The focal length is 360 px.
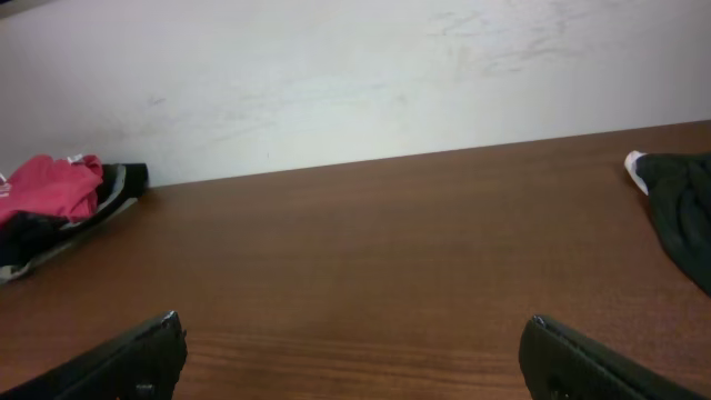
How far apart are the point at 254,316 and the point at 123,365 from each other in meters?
0.314

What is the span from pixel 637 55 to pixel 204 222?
677 mm

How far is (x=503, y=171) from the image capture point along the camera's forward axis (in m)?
0.513

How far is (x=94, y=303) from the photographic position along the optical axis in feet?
1.469

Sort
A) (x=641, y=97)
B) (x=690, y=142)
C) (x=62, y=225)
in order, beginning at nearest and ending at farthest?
(x=690, y=142) → (x=641, y=97) → (x=62, y=225)

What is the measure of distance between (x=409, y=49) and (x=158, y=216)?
515 millimetres

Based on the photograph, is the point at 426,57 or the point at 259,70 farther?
the point at 259,70

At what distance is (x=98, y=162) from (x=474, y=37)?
2.349 ft

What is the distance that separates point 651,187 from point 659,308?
6.65 inches

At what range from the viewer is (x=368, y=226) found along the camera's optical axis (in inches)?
18.33

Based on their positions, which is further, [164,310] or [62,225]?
[62,225]

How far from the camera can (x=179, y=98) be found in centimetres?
66.4

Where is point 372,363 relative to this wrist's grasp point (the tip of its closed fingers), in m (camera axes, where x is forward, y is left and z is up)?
(0.195, -0.017, -0.098)

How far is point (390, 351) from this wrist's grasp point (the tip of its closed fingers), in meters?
0.224

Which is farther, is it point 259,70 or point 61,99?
point 61,99

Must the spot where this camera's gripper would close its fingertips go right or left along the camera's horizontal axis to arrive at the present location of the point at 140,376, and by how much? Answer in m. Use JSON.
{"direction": "left", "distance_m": 0.045}

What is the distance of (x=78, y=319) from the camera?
1.403ft

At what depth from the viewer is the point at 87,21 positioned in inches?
24.57

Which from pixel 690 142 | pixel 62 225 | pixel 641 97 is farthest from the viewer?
pixel 62 225

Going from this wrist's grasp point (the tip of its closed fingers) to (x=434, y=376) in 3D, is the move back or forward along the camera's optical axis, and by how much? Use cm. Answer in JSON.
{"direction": "forward", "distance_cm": 17.4}

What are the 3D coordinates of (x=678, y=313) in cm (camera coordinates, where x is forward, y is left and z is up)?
(26.8, -24.4, -8.6)

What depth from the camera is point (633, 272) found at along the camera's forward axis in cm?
31.0

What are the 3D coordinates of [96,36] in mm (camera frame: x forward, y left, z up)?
(634, 456, 289)

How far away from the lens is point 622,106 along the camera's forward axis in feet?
1.726

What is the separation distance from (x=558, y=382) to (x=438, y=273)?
0.288m

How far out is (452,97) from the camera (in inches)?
22.37

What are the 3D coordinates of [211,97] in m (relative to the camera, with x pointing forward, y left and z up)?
(0.650, 0.254, 0.184)
